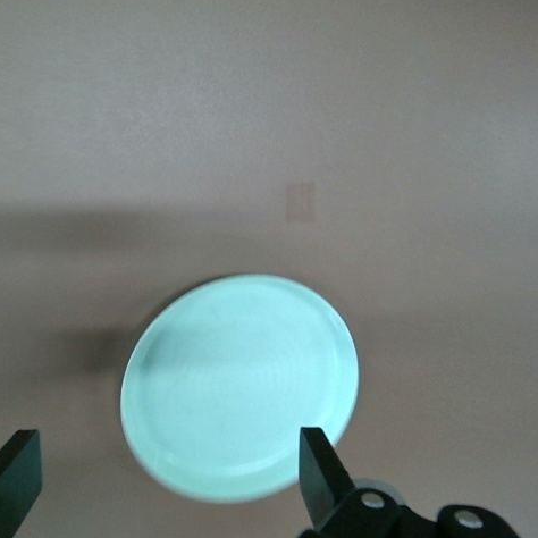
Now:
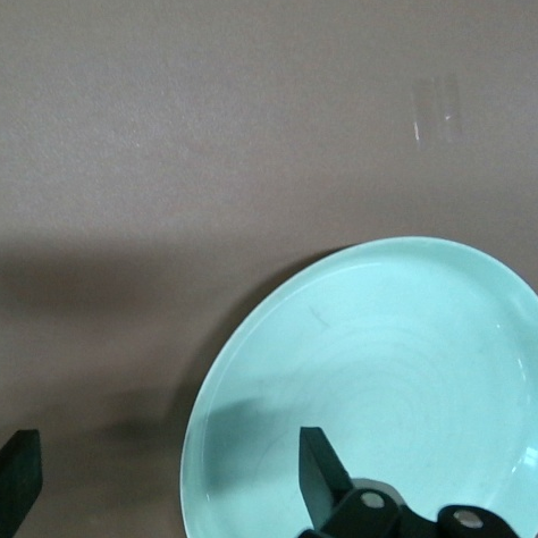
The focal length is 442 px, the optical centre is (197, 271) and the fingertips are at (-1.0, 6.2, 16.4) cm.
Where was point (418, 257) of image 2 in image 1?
[279, 288]
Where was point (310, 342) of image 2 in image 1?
[208, 323]
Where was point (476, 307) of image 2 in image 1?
[310, 319]
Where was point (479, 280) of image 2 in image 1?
[312, 305]
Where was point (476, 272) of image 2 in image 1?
[310, 300]
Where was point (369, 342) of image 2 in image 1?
[244, 329]
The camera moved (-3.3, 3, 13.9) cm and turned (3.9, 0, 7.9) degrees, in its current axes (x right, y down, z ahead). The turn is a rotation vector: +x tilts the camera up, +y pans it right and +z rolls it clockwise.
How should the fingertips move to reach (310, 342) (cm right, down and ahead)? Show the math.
In image 1: (208, 323)
Lens distortion: small
Without the rotation = (208, 323) rotated by (-3.9, 0, -7.9) degrees = (217, 352)
Disparity in x = 217 − 310 = -93 px
Pixels from centre = 217 − 197 = 20 px
Depth = (focal length × move right − pixels from centre × move ahead) ÷ disparity = (442 × (-3.3) − 20 × 13.9) ÷ (-93) = (-1458.6 − 278) ÷ (-93) = -1736.6 ÷ (-93) = 18.7 cm
Right of the camera = (x − centre x) × depth ÷ focal length = (310 − 197) × 18.7 ÷ 442 = 4.8 cm
Down from the camera = (y − centre y) × depth ÷ focal length = (342 − 271) × 18.7 ÷ 442 = 3.0 cm
Offset = (right, down, depth) − fingertips = (4.8, 3.0, 18.7) − (-1.0, 6.2, 16.4) = (5.8, -3.2, 2.3) cm
Between the fingers? no
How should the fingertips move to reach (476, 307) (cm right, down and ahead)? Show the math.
In image 1: (310, 319)
Lens distortion: small
Without the rotation = (310, 319) rotated by (-3.9, 0, -7.9) degrees = (319, 333)
Disparity in x = 319 − 476 = -157 px
Pixels from centre = 319 − 197 = 122 px
Depth = (focal length × move right − pixels from centre × move ahead) ÷ disparity = (442 × (-3.3) − 122 × 13.9) ÷ (-157) = (-1458.6 − 1695.8) ÷ (-157) = -3154.4 ÷ (-157) = 20.1 cm
Right of the camera = (x − centre x) × depth ÷ focal length = (476 − 197) × 20.1 ÷ 442 = 12.7 cm
Down from the camera = (y − centre y) × depth ÷ focal length = (307 − 271) × 20.1 ÷ 442 = 1.6 cm
Offset = (right, down, depth) − fingertips = (12.7, 1.6, 20.1) − (-1.0, 6.2, 16.4) = (13.7, -4.6, 3.7) cm
Between the fingers? no
